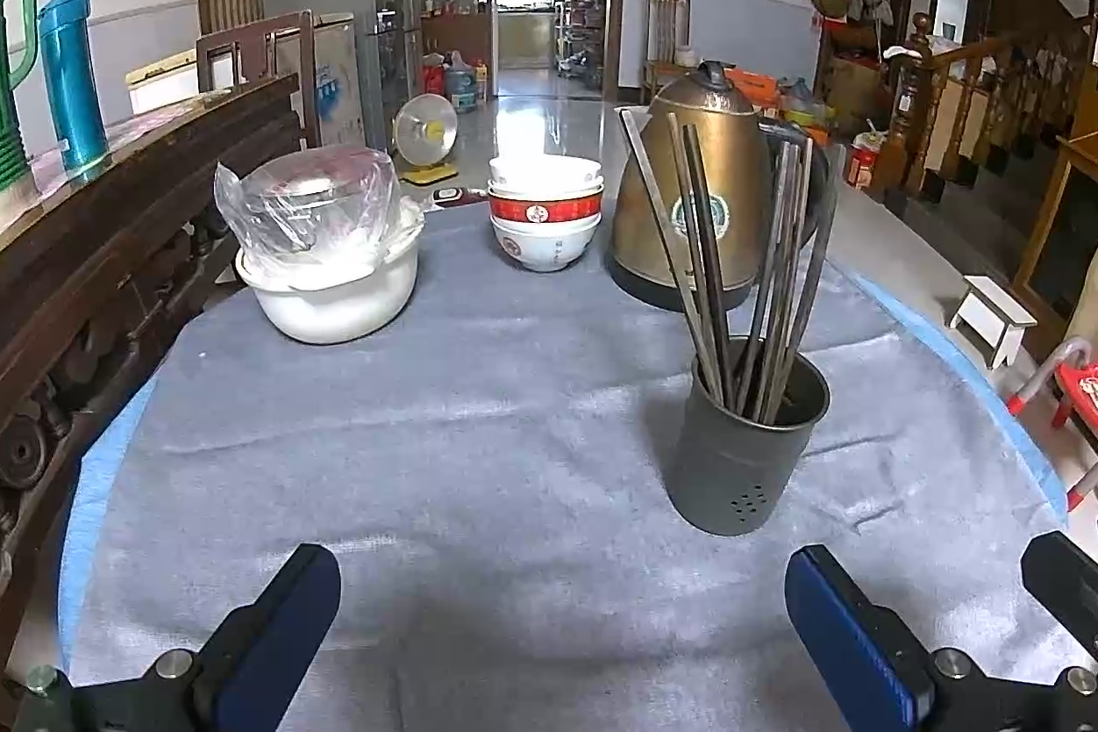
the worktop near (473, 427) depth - 39.1 centimeters
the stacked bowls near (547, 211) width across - 10.8 centimeters
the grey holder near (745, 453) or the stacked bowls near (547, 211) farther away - The stacked bowls
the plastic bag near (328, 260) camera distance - 39.3 centimeters
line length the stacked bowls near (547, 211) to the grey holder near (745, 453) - 31.5 centimeters
